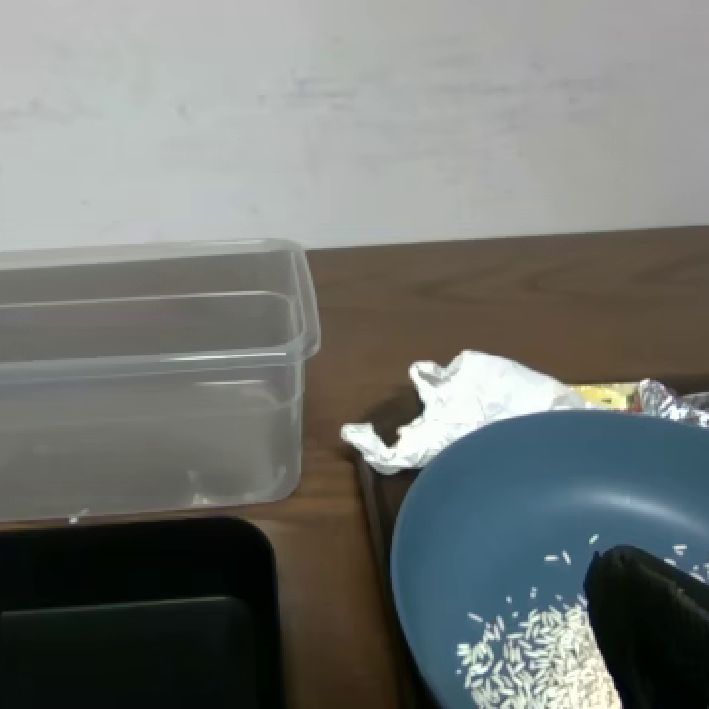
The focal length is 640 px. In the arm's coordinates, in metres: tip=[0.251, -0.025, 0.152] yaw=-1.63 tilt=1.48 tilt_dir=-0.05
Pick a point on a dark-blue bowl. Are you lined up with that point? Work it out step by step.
Dark-blue bowl: pixel (558, 475)
Where the gripper would land, going straight down: below the image
Gap right in the image ≈ 0.127 m
Gap up in the image ≈ 0.172 m
Image right, in the arm's axes = (cos(yaw), sin(yaw)) = (cos(-1.63), sin(-1.63)) = (-0.059, -0.998)
Image up, in the arm's axes = (-sin(yaw), cos(yaw)) = (0.998, -0.059)
Move = gap right × image right + gap up × image up = 0.127 × (-0.059, -0.998) + 0.172 × (0.998, -0.059) = (0.164, -0.137) m
Goal = tip + move = (0.251, -0.025) + (0.164, -0.137) = (0.415, -0.162) m
Distance to move = √(0.164² + (-0.137)²) = 0.214 m
Lined up (within 0.02 m)? 0.214 ≥ 0.02, so no
